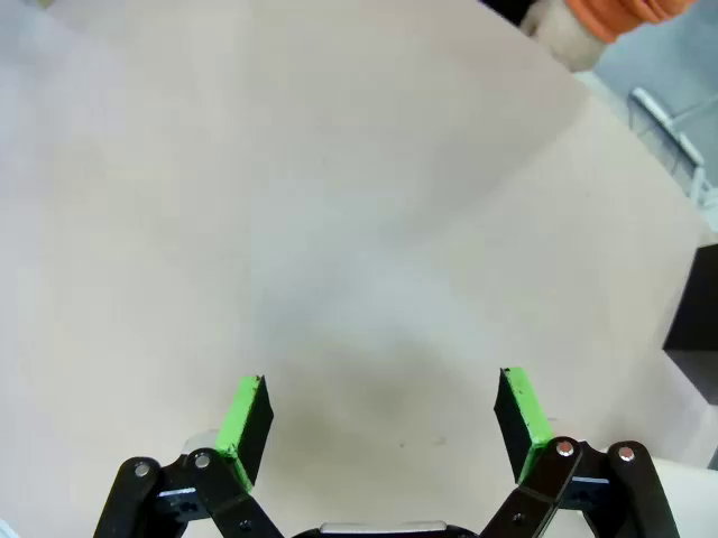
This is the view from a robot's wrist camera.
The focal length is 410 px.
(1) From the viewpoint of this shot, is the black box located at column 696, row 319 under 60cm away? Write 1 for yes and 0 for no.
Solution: 1
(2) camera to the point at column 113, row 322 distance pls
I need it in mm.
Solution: 230mm.
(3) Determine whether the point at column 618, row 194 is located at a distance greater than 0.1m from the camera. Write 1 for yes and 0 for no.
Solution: 1
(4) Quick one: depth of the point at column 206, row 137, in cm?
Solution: 25cm.
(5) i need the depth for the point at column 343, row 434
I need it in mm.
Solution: 242mm.
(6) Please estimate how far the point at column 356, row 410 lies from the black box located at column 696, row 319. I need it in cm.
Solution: 28cm.
